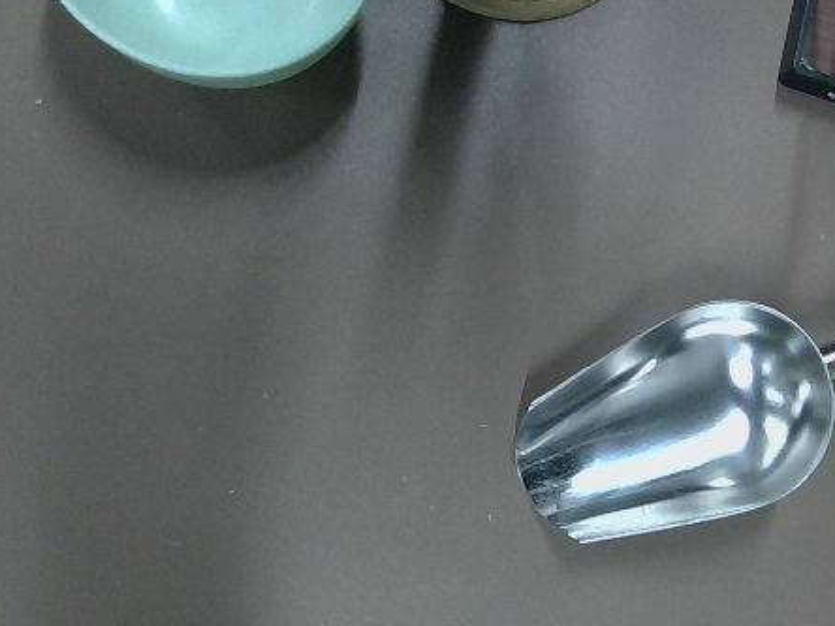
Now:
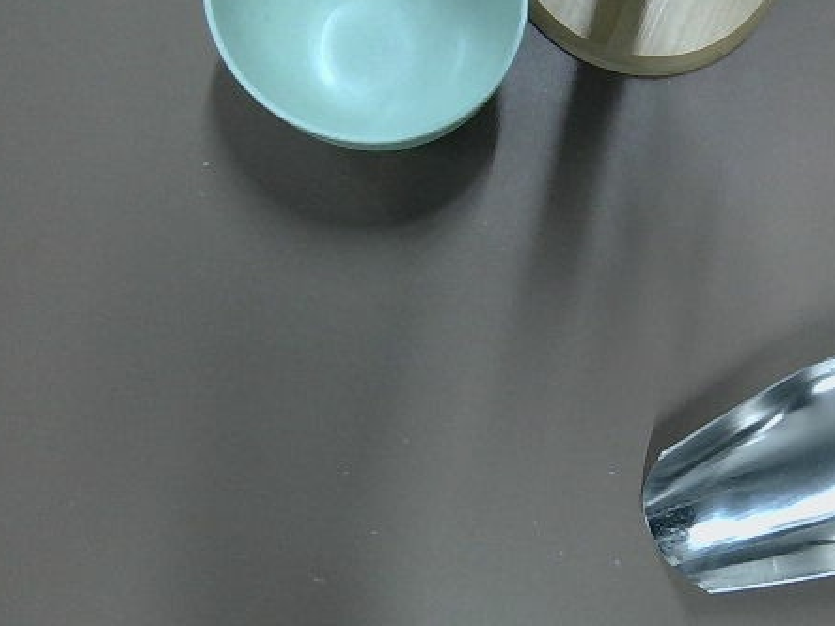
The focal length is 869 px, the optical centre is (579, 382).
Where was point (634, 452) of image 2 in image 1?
[506, 403]
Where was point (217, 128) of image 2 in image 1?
[51, 64]
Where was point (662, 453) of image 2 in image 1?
[534, 403]
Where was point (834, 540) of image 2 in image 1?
[704, 487]
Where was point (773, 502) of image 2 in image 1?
[645, 451]
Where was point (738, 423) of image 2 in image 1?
[610, 371]
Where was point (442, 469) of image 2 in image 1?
[305, 423]
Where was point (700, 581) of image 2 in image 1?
[573, 532]
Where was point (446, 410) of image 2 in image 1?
[308, 363]
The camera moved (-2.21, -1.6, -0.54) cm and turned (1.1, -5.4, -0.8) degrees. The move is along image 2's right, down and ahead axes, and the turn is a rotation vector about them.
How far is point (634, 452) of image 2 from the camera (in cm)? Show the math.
In image 1: (506, 403)
Lens distortion: small
Corrected for the turn = (506, 403) rotated by (-1.1, 5.4, 0.8) degrees = (588, 419)
Shift in x = 588 - 634 = -46 px
Pixels from centre = 588 - 579 = 9 px
Depth = (focal length * move right - pixels from centre * move ahead) / shift = (869 * (-2.21) - 9 * (-0.54)) / (-46) = (-1920.49 - (-4.86)) / (-46) = -1915.63 / (-46) = 41.6 cm
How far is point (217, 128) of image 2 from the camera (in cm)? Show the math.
In image 1: (51, 64)
Lens distortion: small
Corrected for the turn = (51, 64) rotated by (-1.1, 5.4, 0.8) degrees = (164, 92)
Shift in x = 164 - 217 = -53 px
Pixels from centre = 164 - 579 = -415 px
Depth = (focal length * move right - pixels from centre * move ahead) / shift = (869 * (-2.21) - (-415) * (-0.54)) / (-53) = (-1920.49 - 224.1) / (-53) = -2144.59 / (-53) = 40.5 cm
